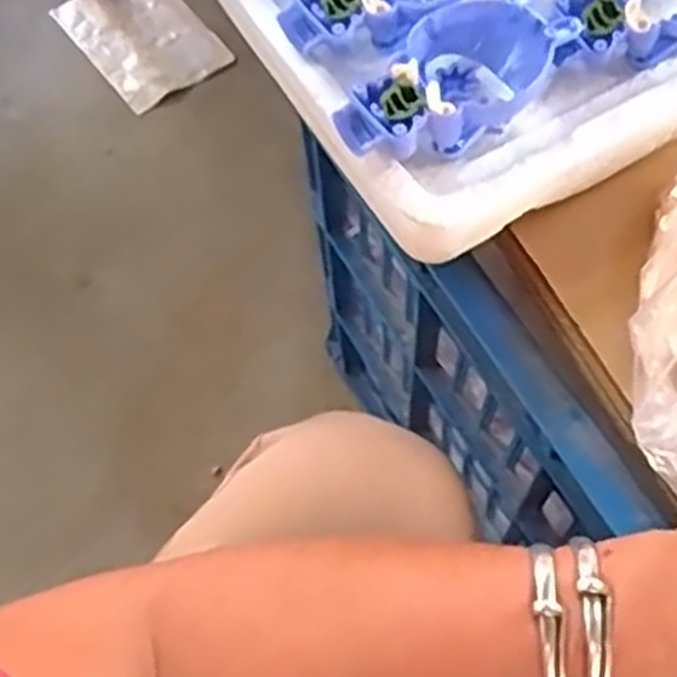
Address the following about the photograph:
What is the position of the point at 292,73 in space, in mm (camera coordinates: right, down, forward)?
(-20, -116, 385)

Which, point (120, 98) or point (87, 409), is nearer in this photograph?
point (87, 409)

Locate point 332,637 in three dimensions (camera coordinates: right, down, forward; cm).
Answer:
(-0.2, 9.8, 28.4)

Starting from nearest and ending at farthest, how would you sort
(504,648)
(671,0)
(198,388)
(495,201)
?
(504,648) < (495,201) < (671,0) < (198,388)

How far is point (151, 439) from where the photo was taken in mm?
840

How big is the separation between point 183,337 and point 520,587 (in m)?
0.629

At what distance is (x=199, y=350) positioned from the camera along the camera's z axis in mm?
861

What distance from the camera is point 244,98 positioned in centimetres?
97.4

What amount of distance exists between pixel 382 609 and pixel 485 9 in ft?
0.817

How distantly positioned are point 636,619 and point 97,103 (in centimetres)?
89.9

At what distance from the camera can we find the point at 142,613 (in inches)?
11.62

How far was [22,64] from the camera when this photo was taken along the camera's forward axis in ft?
3.417

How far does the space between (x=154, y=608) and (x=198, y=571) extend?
0.019 m

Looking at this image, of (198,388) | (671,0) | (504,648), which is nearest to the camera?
(504,648)

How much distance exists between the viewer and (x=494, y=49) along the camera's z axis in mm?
379

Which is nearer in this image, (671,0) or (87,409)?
(671,0)

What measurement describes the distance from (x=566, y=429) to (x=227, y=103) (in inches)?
28.15

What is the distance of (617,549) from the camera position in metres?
0.286

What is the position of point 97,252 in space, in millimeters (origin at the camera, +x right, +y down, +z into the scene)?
(-247, -88, 916)

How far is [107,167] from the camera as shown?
97.7 cm

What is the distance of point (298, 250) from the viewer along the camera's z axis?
2.855ft

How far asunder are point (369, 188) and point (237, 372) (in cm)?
50.6

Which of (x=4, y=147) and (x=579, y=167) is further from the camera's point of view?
(x=4, y=147)
